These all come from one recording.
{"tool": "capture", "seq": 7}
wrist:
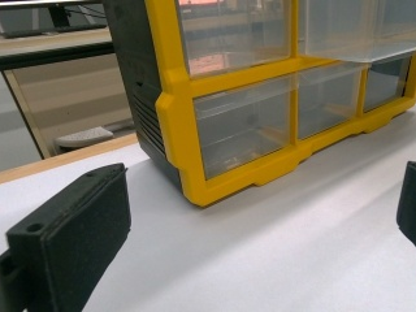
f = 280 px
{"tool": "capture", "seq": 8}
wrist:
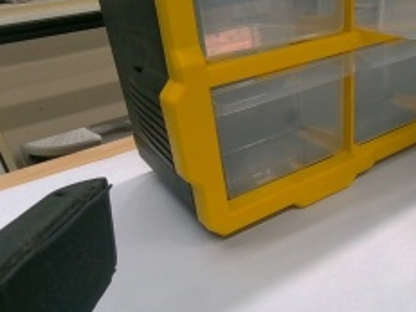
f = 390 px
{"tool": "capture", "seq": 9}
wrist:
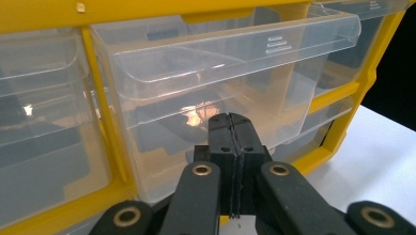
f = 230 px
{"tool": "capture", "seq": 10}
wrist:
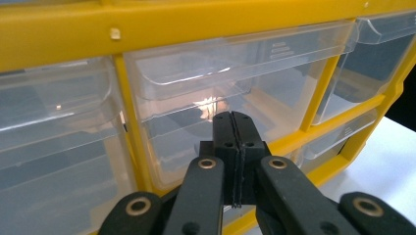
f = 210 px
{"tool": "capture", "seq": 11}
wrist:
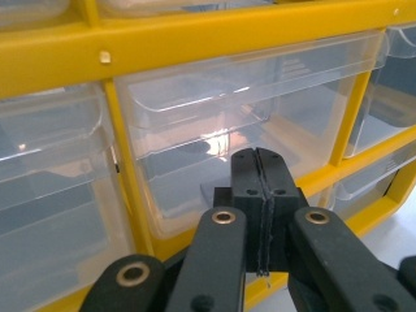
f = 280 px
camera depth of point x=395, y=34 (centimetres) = 12.3
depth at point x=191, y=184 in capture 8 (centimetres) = 26.1
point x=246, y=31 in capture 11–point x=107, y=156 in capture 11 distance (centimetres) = 5.9
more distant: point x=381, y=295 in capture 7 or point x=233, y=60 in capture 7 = point x=233, y=60 in capture 7
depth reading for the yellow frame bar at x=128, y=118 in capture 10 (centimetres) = 7.6
